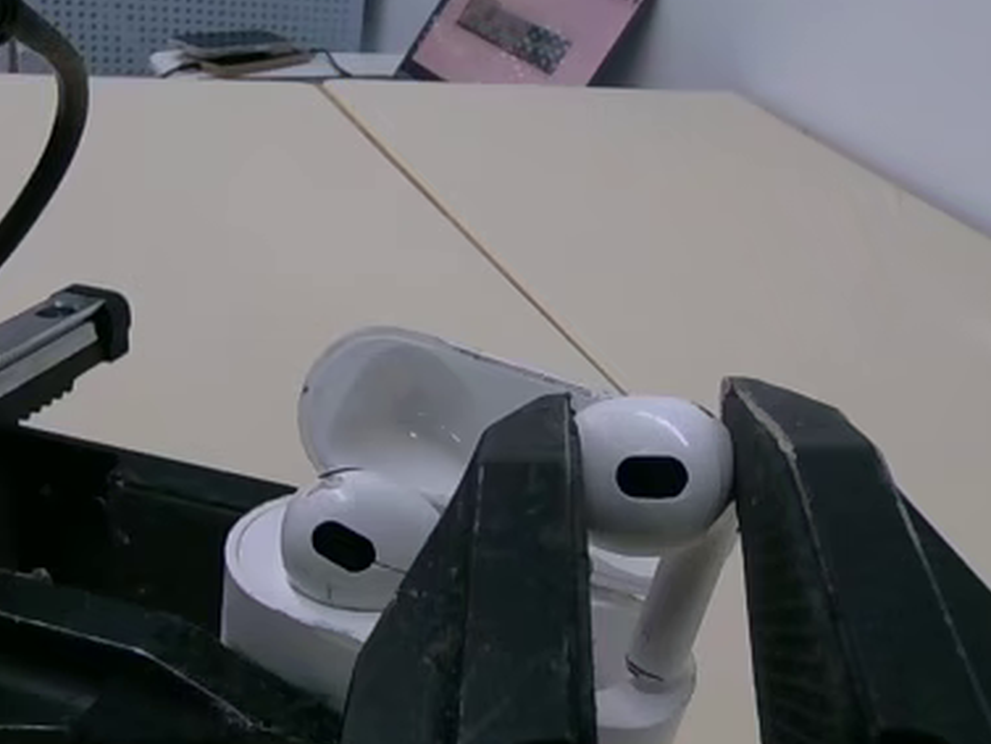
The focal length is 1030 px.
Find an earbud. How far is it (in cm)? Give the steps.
Position in the image: (358, 527)
Endpoints: (318, 599), (379, 477)
Apparent span = √((379 − 318)² + (599 − 477)²) = 136 px
Actual span ≈ 1.4 cm
Depth = focal length × actual span ÷ apparent span = 1030 × 1.4 ÷ 136 = 10.6 cm
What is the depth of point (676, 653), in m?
0.11
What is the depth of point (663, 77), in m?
0.98
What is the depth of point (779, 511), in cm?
7.7
